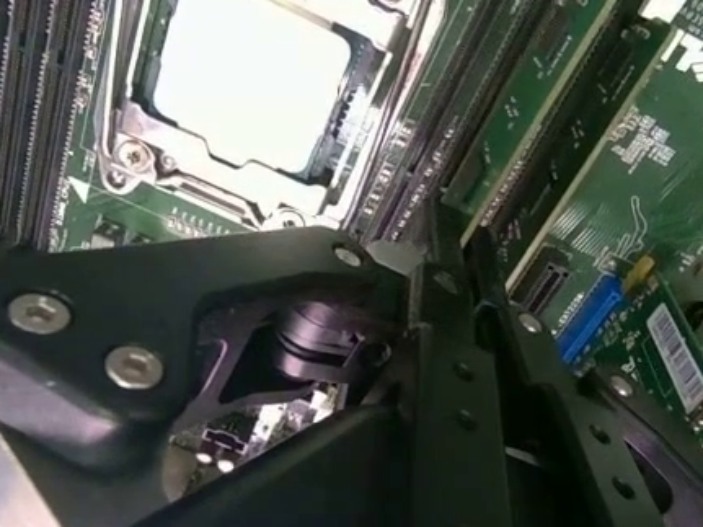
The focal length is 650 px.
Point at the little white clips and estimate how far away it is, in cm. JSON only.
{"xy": [664, 4], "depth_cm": 13.3}
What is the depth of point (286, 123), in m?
0.17
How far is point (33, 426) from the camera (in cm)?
6.8
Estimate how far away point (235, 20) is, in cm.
15.5
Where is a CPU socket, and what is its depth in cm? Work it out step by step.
Pixel: (265, 59)
Edge pixels: (119, 35), (415, 83)
Size in pixels = sqrt((415 - 119)^2 + (83 - 35)^2) = 300 px
True size ≈ 7.6 cm
Distance = focal length * true size / size in pixels = 650 * 7.6 / 300 = 16.5 cm
